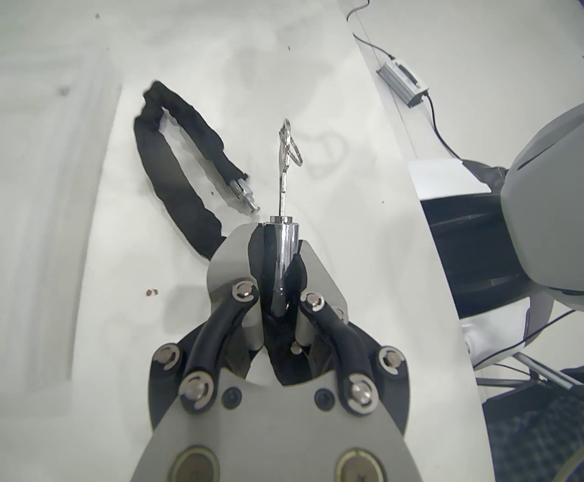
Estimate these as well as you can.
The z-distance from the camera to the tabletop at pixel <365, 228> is 23.0 centimeters.
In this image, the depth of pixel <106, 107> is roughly 20.8 centimeters.
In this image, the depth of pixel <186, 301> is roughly 18.5 centimeters.
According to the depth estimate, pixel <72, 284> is 16.6 centimeters from the camera.
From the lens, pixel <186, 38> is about 26.5 centimeters away.
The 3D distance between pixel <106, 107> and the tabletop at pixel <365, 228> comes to 29.4 centimeters.
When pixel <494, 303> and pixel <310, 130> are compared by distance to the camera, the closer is pixel <310, 130>.
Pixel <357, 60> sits 30.2 centimeters from the camera.
